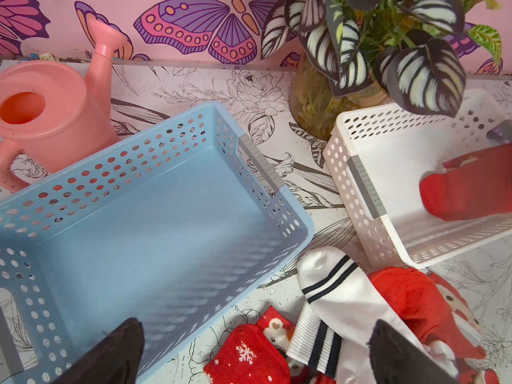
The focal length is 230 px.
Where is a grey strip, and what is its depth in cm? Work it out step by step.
Position in the image: (365, 184)
Endpoints: (350, 157), (380, 216)
Size in pixels = √((380 − 350)² + (216 − 157)²) = 66 px
Actual size ≈ 7.8 cm
Depth = focal length × actual size ÷ size in pixels = 230 × 7.8 ÷ 66 = 27.2 cm
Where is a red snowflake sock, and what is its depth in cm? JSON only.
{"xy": [248, 374], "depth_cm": 25.0}
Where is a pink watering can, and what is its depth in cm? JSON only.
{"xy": [45, 109], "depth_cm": 23.2}
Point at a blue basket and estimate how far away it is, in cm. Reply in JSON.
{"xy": [150, 233], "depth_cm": 31.4}
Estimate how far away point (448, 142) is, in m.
0.443
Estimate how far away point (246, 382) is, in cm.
24.7
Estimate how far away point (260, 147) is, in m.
0.388
